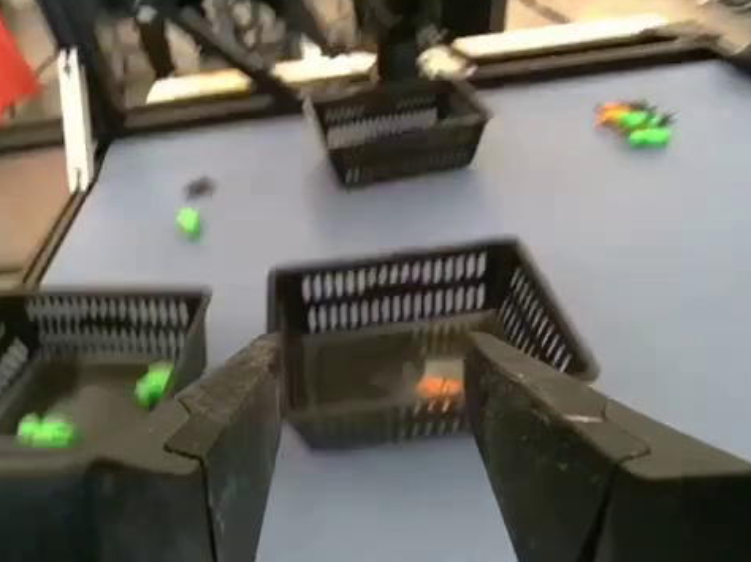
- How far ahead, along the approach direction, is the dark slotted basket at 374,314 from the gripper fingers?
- 8.2 in
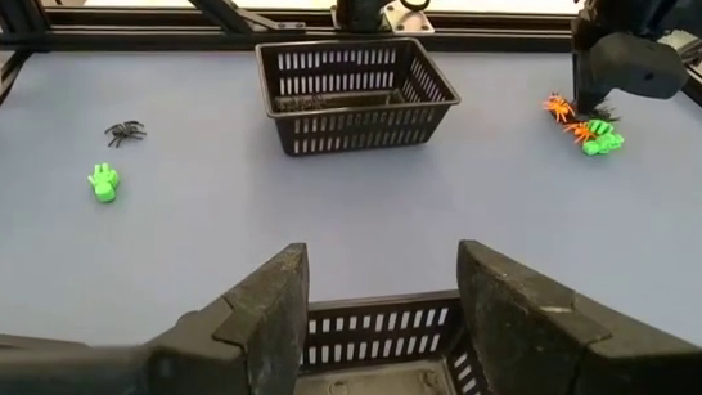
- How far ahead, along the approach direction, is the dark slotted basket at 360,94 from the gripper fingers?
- 13.2 in
